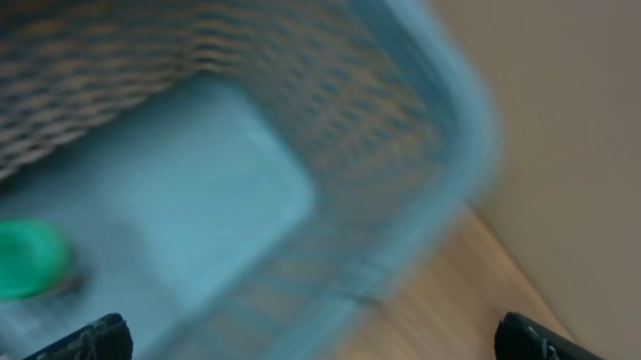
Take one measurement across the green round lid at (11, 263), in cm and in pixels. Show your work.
Actual size ≈ 6.2 cm
Edges: (5, 221), (16, 298)
Apparent size = √((16 - 5)² + (298 - 221)²) = 78 px
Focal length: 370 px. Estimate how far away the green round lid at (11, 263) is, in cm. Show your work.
Depth = focal length × actual size / apparent size = 370 × 6.2 / 78 = 29.4 cm
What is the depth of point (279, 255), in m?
0.40
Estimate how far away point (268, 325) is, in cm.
23.1
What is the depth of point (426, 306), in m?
0.53
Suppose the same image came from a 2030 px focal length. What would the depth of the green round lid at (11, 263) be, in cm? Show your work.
Depth = focal length × actual size / apparent size = 2030 × 6.2 / 78 = 161.4 cm
